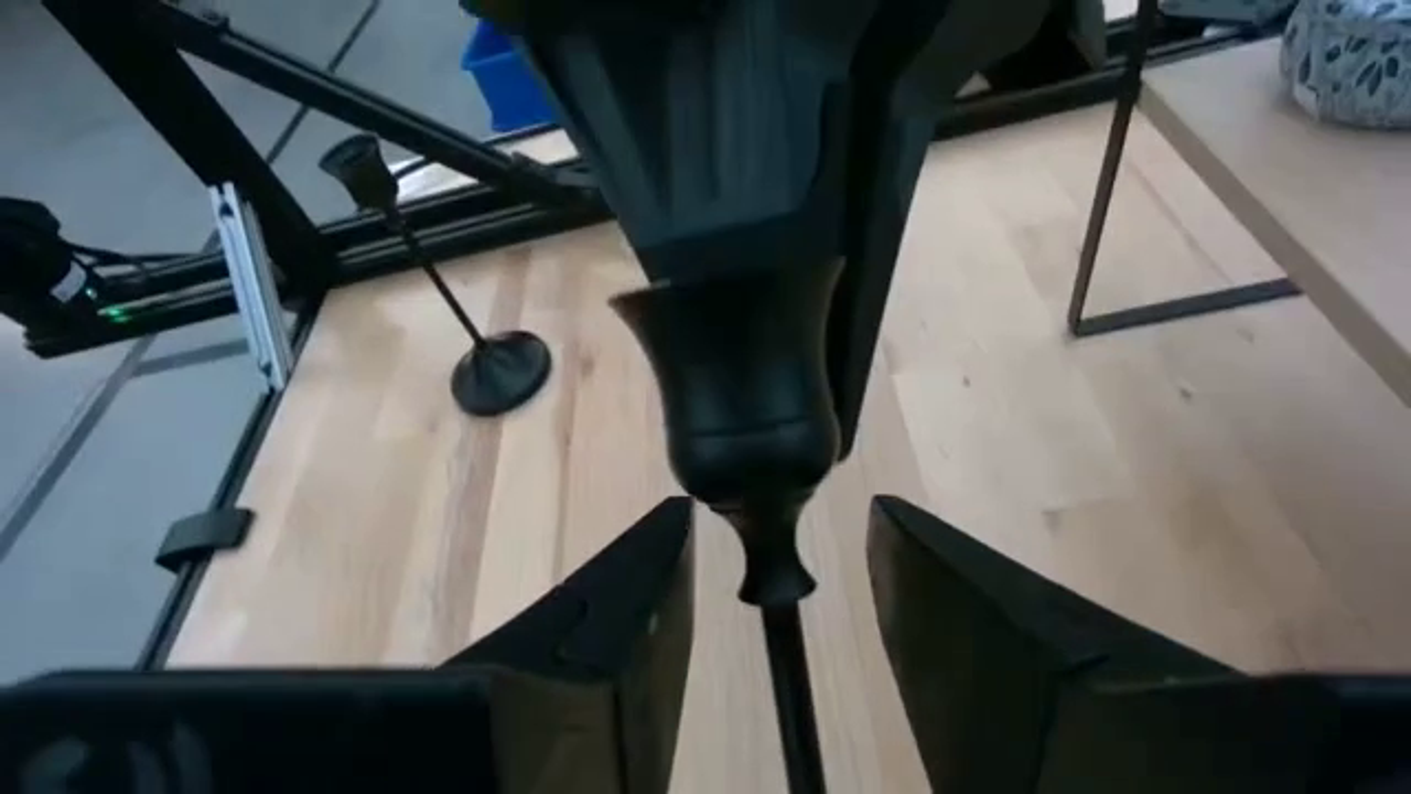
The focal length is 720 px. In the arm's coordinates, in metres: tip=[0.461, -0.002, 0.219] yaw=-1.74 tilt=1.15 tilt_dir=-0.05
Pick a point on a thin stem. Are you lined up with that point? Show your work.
Thin stem: at (777, 660)
Spot straight below the gripper: (776, 519)
Gap right in the picture ~ -0.003 m
Gap up in the picture ~ -0.020 m
Picture right, in the arm's axes = (cos(yaw), sin(yaw)) = (cos(-1.74), sin(-1.74)) = (-0.168, -0.986)
Picture up, in the arm's axes = (-sin(yaw), cos(yaw)) = (0.986, -0.168)
Move = gap right * picture right + gap up * picture up = -0.003 * (-0.168, -0.986) + (-0.020) * (0.986, -0.168) = (-0.019, 0.006) m
New position = tip + move = (0.461, -0.002) + (-0.019, 0.006) = (0.442, 0.004) m
Length of the move = sqrt((-0.019)**2 + 0.006**2) = 0.01992 m
Lined up (within 0.02 m)? 0.01992 < 0.02, so yes
